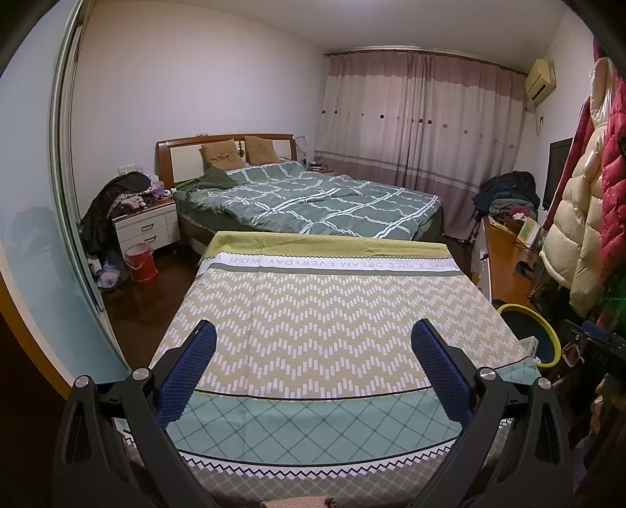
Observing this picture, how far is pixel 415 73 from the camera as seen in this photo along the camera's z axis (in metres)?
2.37

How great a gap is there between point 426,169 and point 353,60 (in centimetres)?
208.8

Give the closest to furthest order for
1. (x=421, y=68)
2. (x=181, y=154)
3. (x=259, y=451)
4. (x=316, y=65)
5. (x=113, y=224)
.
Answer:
(x=259, y=451)
(x=113, y=224)
(x=181, y=154)
(x=421, y=68)
(x=316, y=65)

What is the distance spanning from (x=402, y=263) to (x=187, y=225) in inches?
71.63

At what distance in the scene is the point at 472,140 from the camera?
7.574ft

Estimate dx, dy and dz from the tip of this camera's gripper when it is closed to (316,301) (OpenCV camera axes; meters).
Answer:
(0.012, 0.042, 0.291)

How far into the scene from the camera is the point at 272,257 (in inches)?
21.48

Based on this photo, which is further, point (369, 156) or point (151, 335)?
point (369, 156)

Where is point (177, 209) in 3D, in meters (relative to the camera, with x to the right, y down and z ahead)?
(-1.176, -0.424, 1.864)

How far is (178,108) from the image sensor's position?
1.83 meters

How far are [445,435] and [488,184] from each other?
298.9 centimetres

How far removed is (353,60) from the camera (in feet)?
9.11

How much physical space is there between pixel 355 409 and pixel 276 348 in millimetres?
138

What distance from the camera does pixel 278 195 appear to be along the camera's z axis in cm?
169.2

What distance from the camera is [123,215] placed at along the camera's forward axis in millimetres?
1471

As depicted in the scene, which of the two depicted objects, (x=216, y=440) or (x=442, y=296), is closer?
(x=216, y=440)

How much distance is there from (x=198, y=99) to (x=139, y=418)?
2.82m

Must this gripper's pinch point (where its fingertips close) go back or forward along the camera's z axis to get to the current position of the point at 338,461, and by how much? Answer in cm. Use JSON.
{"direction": "forward", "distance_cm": 4.7}

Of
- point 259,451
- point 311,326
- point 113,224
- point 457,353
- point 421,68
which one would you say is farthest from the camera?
point 421,68

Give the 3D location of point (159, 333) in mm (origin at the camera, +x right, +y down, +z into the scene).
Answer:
(-916, 463, 1196)

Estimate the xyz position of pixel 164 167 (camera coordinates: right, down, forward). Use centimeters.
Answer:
(-142.2, -87.4, 191.0)

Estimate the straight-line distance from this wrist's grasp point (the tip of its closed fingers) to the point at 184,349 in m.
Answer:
0.07

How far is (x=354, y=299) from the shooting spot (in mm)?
431

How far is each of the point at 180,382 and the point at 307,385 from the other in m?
0.23

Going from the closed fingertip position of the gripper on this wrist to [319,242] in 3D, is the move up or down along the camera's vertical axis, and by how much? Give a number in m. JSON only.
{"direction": "up", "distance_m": 0.072}

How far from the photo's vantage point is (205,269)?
494 millimetres
